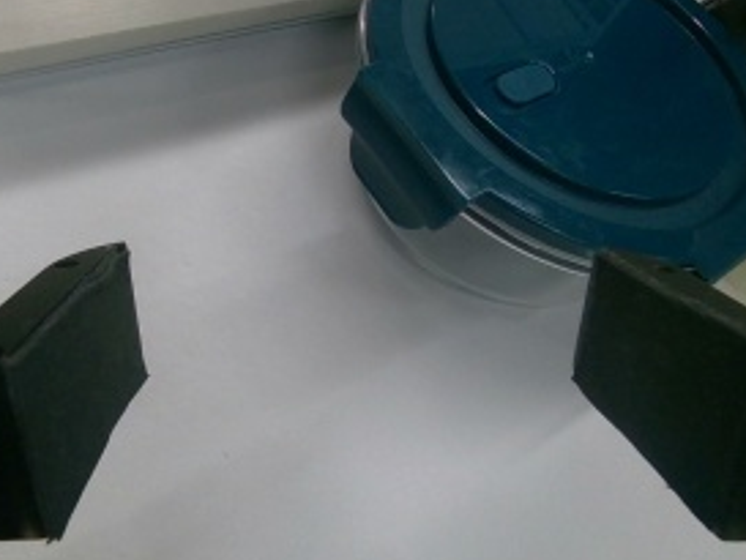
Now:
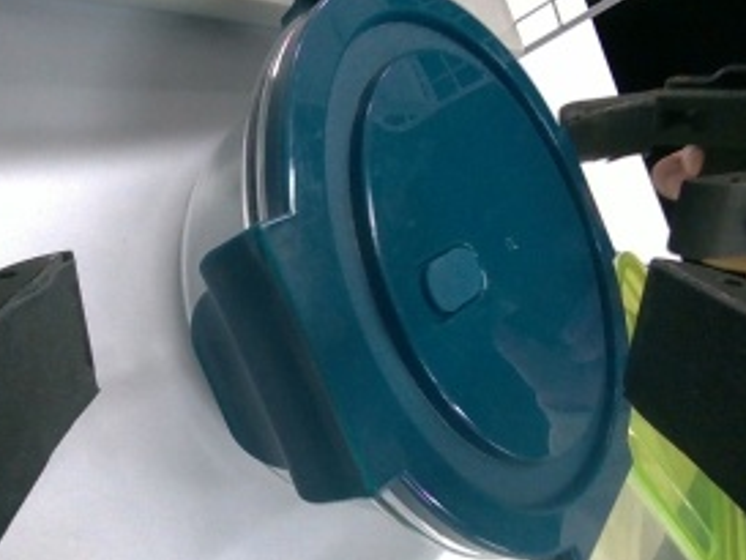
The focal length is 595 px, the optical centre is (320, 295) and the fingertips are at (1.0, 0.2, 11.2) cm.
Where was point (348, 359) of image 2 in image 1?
[430, 127]
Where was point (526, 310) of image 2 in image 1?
[617, 101]
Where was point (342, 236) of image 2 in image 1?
[422, 67]
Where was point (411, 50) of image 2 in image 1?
out of view
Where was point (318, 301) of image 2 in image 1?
[404, 101]
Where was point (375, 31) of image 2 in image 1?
out of view
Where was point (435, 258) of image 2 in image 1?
[505, 72]
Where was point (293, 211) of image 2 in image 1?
[383, 58]
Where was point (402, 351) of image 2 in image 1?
[479, 125]
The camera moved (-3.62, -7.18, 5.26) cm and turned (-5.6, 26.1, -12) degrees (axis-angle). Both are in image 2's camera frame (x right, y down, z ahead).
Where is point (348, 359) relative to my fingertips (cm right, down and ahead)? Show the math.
In image 1: (430, 127)
Lens distortion: small
With the camera's turn undone = (430, 127) rotated by (5.6, -26.1, 12) degrees = (196, 59)
Parallax in y = 59 - 359 = -300 px
Pixels from centre = 59 - 295 = -236 px
Depth = (focal length * move down - pixels from centre * move ahead) / parallax = (595 * (-7.18) - (-236) * 5.26) / (-300) = (-4272.1 - (-1241.36)) / (-300) = -3030.74 / (-300) = 10.1 cm
Right of the camera = (x - centre x) * depth / focal length = (348 - 320) * 10.1 / 595 = 0.5 cm
Down from the camera = (y - centre y) * depth / focal length = (359 - 295) * 10.1 / 595 = 1.1 cm
From the fingertips = (right, down, depth) - fingertips = (0.5, 1.1, 10.1) - (1.0, 0.2, 11.2) = (-0.5, 0.9, -1.1) cm
Between the fingers? yes
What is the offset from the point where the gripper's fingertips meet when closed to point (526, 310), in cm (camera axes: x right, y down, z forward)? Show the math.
In image 1: (617, 101)
Lens distortion: small
With the camera's turn undone = (617, 101) rotated by (5.6, -26.1, 12) degrees = (366, 96)
Parallax in y = 96 - 310 = -214 px
Pixels from centre = 96 - 295 = -199 px
Depth = (focal length * move down - pixels from centre * move ahead) / parallax = (595 * (-7.18) - (-199) * 5.26) / (-214) = (-4272.1 - (-1046.74)) / (-214) = -3225.36 / (-214) = 15.1 cm
Right of the camera = (x - centre x) * depth / focal length = (526 - 320) * 15.1 / 595 = 5.2 cm
Down from the camera = (y - centre y) * depth / focal length = (310 - 295) * 15.1 / 595 = 0.4 cm
From the fingertips = (right, down, depth) - fingertips = (5.2, 0.4, 15.1) - (1.0, 0.2, 11.2) = (4.2, 0.2, 3.9) cm
Between the fingers? no
